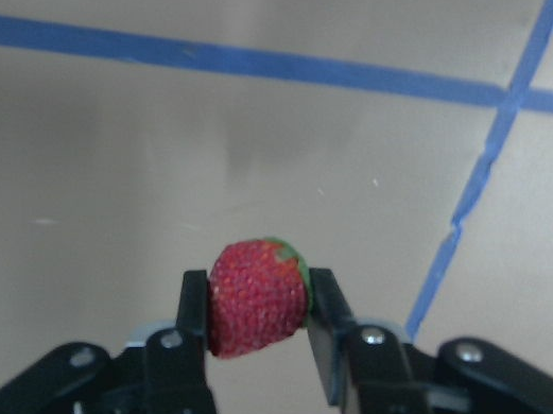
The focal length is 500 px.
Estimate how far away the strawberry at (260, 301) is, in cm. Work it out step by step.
True span ≈ 3.0 cm
Opposite edges: (260, 240), (260, 348)
Apparent span = 348 - 240 = 108 px
Distance from the camera = focal length · true span / apparent span = 500 · 3.0 / 108 = 13.9 cm
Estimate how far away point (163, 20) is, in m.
0.159
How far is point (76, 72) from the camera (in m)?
0.161
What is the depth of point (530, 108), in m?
0.194
